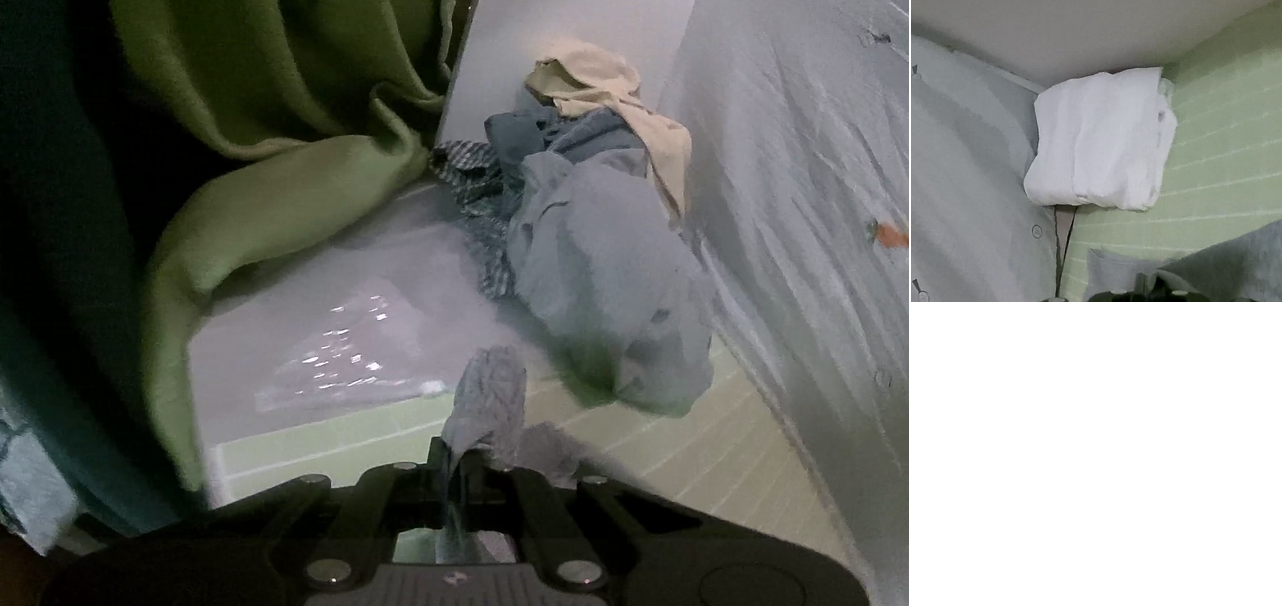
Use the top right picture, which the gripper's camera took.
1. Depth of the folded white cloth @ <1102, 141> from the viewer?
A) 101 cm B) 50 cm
B
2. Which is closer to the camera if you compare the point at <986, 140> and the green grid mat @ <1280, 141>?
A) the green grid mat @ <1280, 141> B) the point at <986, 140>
A
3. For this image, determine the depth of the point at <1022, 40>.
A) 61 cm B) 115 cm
A
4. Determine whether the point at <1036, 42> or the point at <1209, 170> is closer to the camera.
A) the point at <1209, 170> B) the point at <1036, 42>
A
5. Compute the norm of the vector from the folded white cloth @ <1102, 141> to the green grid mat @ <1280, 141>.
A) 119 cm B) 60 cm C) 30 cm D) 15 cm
C
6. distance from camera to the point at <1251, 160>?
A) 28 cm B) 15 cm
A
